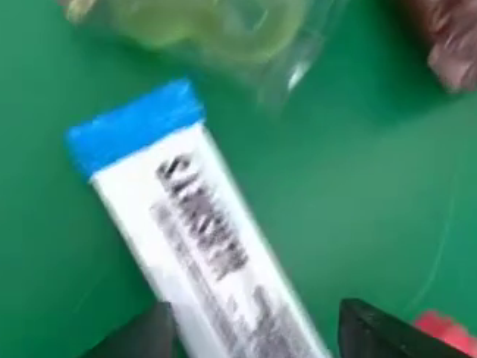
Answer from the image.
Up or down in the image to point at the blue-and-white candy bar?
up
